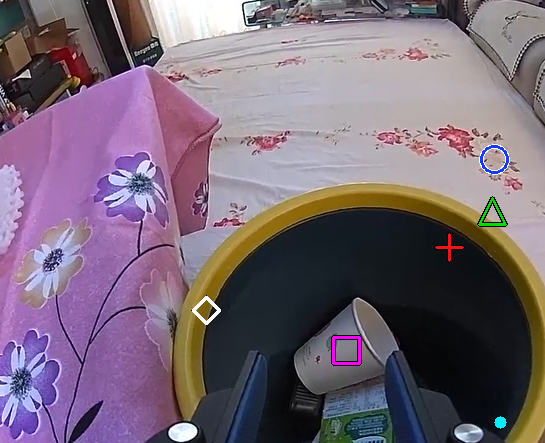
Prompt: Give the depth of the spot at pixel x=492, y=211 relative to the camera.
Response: 82.0 cm

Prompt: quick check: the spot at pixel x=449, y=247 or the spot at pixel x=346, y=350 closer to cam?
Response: the spot at pixel x=449, y=247

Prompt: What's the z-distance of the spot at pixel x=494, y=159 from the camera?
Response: 95.5 cm

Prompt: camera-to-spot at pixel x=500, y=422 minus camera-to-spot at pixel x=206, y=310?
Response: -6.9 cm

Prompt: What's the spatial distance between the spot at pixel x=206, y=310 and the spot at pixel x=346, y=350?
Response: 14.0 cm

